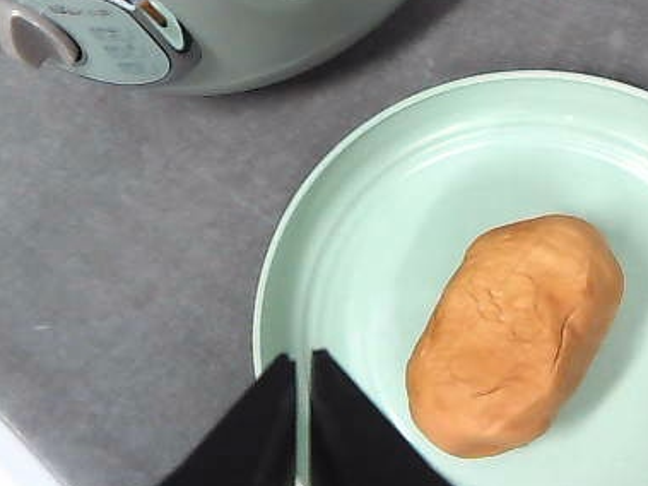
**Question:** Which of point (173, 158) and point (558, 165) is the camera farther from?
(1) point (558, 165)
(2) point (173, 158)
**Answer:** (2)

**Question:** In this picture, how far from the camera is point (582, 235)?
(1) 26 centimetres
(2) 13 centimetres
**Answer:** (1)

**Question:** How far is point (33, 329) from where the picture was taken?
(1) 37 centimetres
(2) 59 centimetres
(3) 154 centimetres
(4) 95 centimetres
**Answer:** (1)

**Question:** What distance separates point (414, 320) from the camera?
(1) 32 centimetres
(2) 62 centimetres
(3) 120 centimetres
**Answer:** (1)

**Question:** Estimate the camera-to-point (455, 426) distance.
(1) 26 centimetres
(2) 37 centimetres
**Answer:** (1)

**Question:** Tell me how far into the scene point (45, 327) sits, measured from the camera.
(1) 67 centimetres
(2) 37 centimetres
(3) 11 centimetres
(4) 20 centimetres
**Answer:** (2)

